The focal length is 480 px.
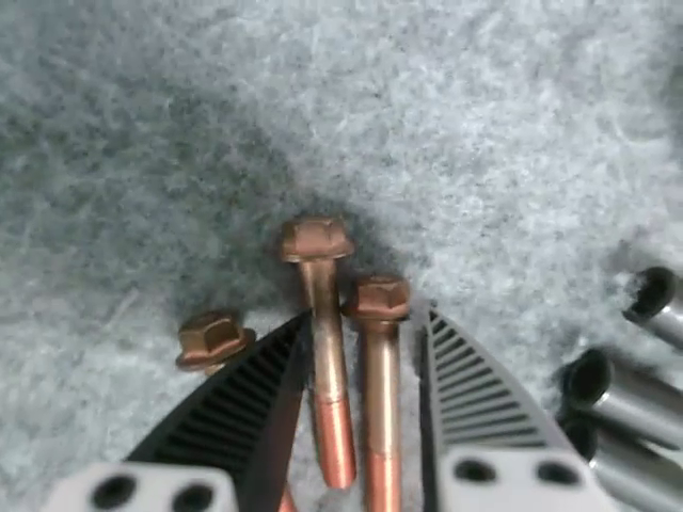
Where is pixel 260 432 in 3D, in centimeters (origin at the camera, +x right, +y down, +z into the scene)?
(-1.5, 3.3, 9.0)

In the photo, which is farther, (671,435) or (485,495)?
(671,435)

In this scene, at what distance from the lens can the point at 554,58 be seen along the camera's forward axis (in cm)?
13.5

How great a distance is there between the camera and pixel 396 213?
132 millimetres

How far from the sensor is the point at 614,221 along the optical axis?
0.141m

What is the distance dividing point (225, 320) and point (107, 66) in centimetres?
7.0

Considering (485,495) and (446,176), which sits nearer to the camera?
(485,495)

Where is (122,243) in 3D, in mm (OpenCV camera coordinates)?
(-56, -3, 124)

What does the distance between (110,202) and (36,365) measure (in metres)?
0.046

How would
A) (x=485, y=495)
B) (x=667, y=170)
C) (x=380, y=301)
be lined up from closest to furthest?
(x=485, y=495) → (x=380, y=301) → (x=667, y=170)

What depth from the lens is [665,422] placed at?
132 millimetres

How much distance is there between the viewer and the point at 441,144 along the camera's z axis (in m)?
0.133

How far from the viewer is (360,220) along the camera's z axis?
13.1 cm

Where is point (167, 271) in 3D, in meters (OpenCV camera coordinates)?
(-0.045, 0.004, 0.126)

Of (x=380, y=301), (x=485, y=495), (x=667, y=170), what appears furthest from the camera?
(x=667, y=170)

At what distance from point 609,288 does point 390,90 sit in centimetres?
8.6

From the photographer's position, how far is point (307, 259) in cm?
11.5

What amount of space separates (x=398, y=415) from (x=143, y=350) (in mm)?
70

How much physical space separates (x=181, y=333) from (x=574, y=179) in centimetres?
11.5

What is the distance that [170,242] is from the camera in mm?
125

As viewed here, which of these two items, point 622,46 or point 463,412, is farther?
point 622,46

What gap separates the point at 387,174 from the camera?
0.131 meters

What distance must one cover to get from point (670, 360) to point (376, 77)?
0.122 metres
